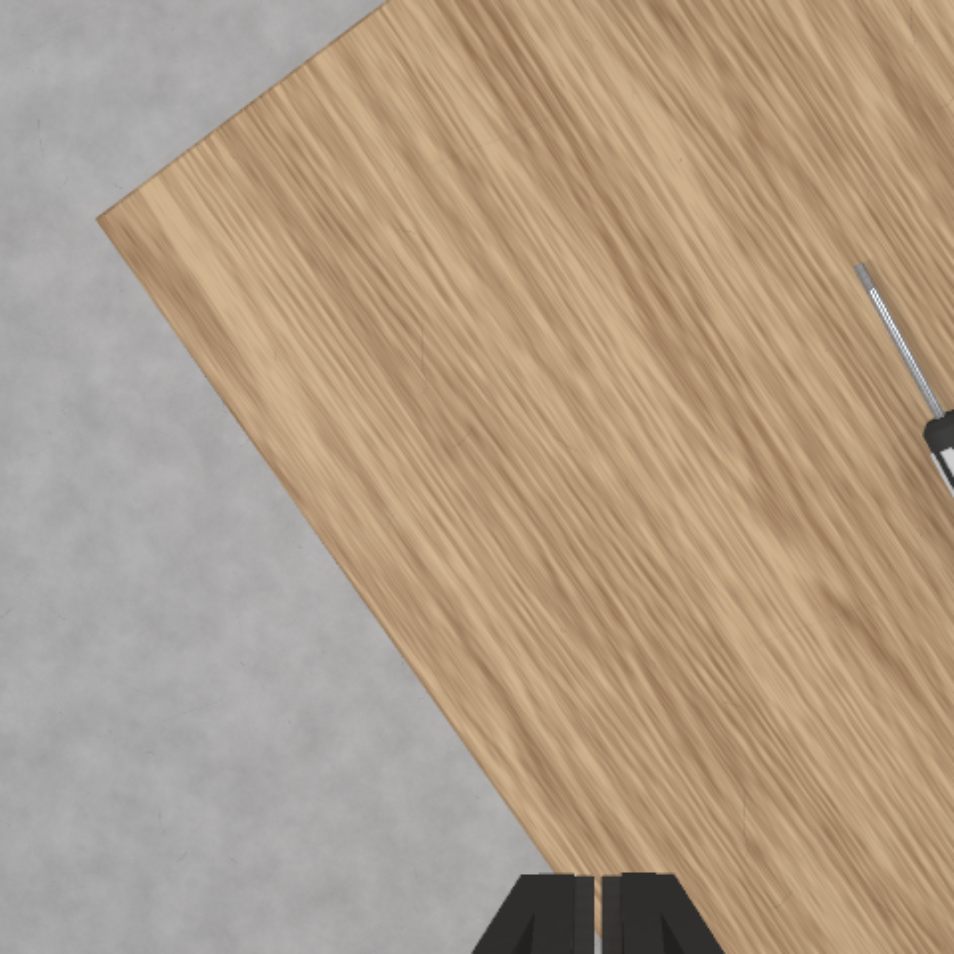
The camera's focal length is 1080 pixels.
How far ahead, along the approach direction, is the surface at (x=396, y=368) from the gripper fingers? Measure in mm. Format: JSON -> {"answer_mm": 314}
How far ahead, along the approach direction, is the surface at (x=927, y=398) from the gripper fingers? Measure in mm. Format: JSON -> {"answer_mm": 290}
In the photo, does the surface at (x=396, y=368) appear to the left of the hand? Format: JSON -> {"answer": true}
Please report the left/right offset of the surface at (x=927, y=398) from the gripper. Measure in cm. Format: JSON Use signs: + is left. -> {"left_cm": -11.7}
